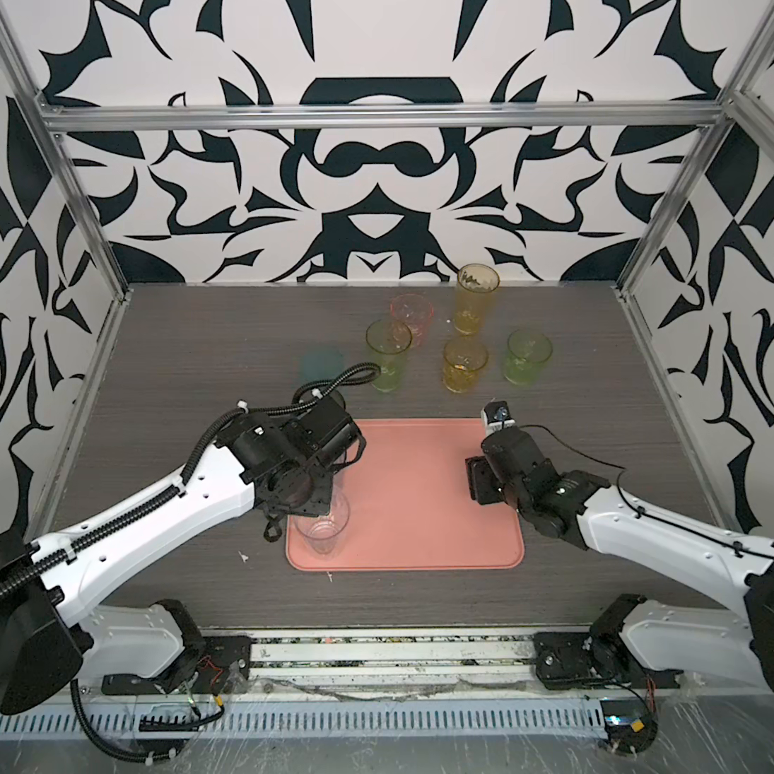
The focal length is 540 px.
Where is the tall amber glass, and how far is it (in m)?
(474, 299), 1.118 m
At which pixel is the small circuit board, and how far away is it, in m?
(630, 729), 0.715 m
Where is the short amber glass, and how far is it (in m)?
(462, 363), 1.078 m
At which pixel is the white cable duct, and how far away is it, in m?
(397, 722), 0.716 m
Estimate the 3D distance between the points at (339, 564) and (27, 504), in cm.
56.0
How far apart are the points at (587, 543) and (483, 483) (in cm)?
20.5
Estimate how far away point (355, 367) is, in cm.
63.0
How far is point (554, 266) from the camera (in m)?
1.265
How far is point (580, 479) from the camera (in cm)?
64.6
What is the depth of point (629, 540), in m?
0.556
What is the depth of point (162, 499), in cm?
46.0
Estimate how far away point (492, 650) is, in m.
0.774
